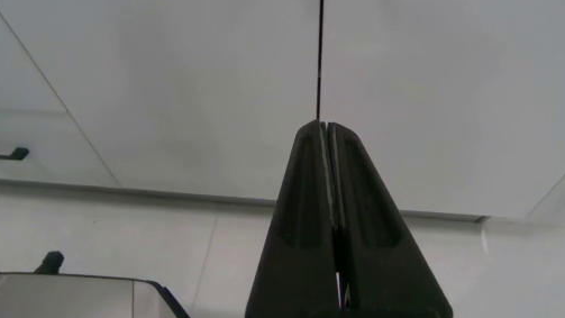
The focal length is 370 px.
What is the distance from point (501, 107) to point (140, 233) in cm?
73.5

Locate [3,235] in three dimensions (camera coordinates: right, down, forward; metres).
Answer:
(-0.609, 0.166, 0.834)

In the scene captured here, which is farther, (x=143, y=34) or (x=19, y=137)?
(x=19, y=137)

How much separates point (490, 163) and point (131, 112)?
0.61 metres

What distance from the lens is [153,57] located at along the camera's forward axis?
1.627 ft

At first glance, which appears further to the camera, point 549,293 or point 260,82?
point 549,293

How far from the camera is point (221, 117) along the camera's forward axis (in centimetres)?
58.5

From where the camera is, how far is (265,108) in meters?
0.56

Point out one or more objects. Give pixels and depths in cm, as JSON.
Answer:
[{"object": "cabinet doors", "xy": [446, 78], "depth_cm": 48.2}]

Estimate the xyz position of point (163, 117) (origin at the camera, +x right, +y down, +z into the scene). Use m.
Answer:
(-0.191, -0.067, 0.595)

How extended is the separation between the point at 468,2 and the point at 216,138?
422mm

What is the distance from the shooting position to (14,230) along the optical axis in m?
0.84

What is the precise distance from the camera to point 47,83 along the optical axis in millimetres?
554

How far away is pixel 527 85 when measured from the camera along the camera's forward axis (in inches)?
18.88

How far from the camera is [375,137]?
0.60 m

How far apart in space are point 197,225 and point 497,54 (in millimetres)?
657

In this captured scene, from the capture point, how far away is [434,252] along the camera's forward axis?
0.77m

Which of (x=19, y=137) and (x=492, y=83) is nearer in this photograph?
(x=492, y=83)
